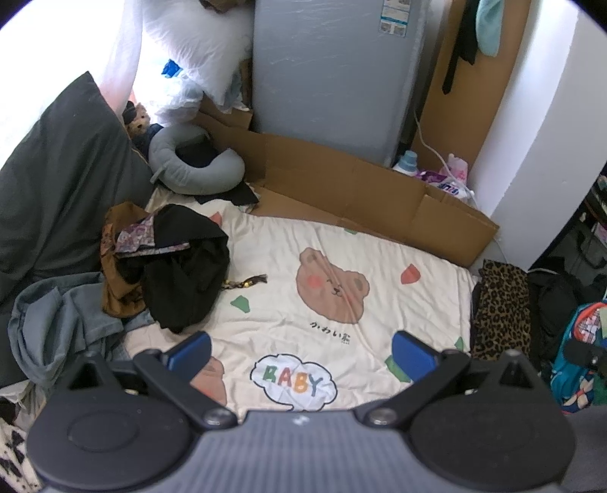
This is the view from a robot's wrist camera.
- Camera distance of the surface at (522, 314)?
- ~610 millimeters
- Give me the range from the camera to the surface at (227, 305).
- ~646 millimeters
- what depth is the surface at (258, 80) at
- ~689 millimeters
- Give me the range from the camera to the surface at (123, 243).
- ~531 millimeters
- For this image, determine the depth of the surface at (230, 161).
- ~794 millimeters
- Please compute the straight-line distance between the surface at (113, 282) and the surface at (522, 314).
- ~1084 millimeters
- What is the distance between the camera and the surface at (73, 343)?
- ~414 millimeters
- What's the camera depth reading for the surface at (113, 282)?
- ~535 millimeters
